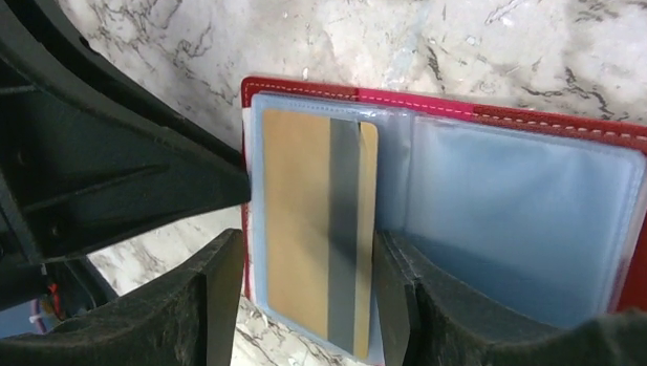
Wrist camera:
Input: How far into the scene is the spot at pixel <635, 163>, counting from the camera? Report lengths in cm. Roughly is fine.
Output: Looks like 10 centimetres.
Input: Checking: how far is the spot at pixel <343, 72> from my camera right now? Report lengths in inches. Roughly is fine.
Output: That's 6 inches.
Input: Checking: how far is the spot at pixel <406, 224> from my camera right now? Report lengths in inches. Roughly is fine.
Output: The spot at pixel <406, 224> sits about 6 inches away.
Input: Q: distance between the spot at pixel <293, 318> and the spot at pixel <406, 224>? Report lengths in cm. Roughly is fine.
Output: I get 7 centimetres.
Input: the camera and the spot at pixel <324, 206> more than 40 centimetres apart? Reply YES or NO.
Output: NO.
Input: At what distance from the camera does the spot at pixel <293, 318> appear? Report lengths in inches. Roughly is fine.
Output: The depth is 7 inches.
